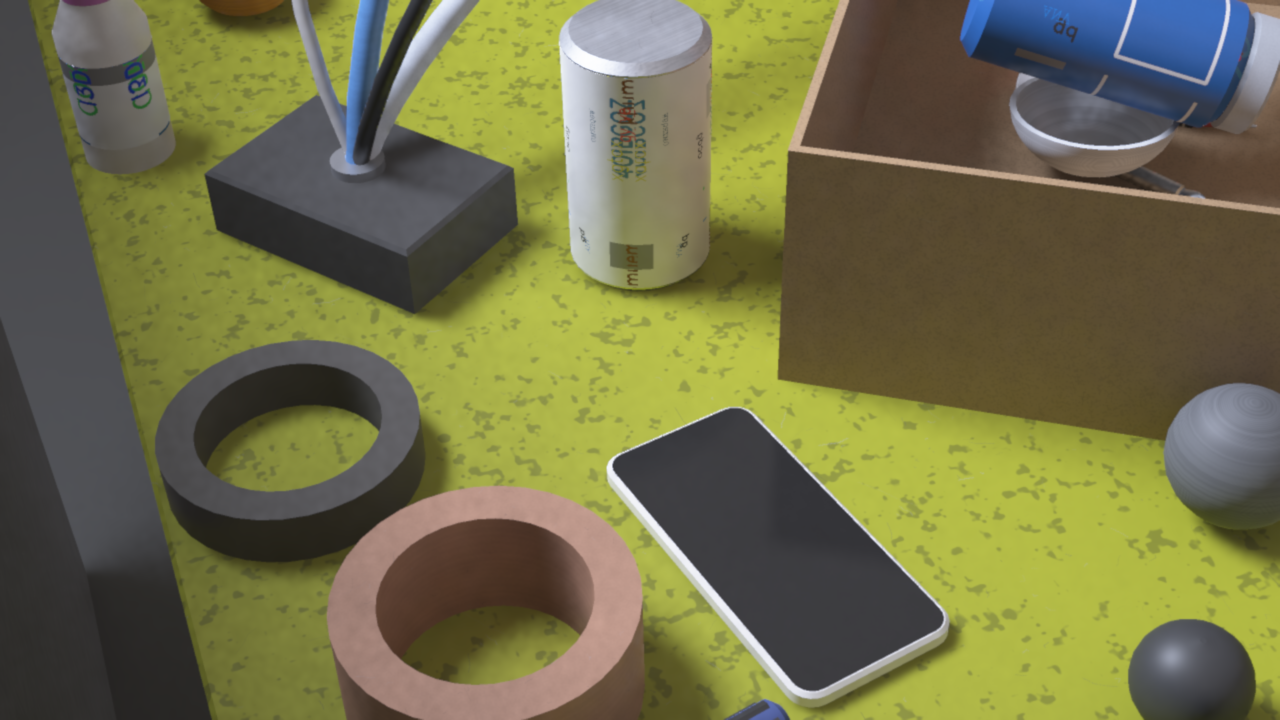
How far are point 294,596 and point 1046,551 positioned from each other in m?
0.29

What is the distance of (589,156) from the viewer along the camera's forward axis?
76.0 cm

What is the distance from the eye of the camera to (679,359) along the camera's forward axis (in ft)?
2.52

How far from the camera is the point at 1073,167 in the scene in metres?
0.82

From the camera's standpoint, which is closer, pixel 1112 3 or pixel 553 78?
pixel 1112 3

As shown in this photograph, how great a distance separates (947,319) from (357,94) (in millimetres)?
290

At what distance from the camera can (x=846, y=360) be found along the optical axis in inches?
29.13

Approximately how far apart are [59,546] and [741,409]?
0.73 m

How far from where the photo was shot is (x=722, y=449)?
71.3 cm

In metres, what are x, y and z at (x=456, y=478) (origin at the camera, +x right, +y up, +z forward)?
(-0.076, -0.049, 0.714)

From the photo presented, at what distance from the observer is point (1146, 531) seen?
0.69 metres

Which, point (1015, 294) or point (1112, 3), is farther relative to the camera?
point (1112, 3)

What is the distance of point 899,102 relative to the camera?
3.007ft

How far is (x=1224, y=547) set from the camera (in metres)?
0.68

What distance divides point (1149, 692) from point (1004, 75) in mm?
435

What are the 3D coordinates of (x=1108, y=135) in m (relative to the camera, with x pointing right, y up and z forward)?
(0.234, 0.112, 0.865)

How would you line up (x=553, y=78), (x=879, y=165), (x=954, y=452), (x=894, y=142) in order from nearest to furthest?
(x=879, y=165)
(x=954, y=452)
(x=894, y=142)
(x=553, y=78)
